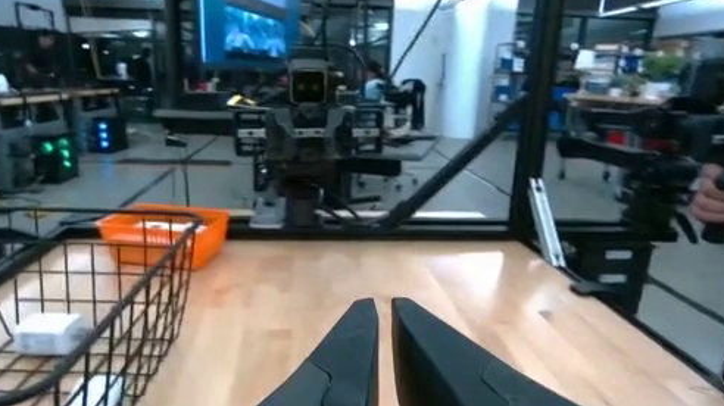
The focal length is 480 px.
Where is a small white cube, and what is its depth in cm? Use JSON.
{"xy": [49, 333], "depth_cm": 40.7}
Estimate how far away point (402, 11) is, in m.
4.67
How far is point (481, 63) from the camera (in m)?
4.71
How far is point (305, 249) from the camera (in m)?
0.71
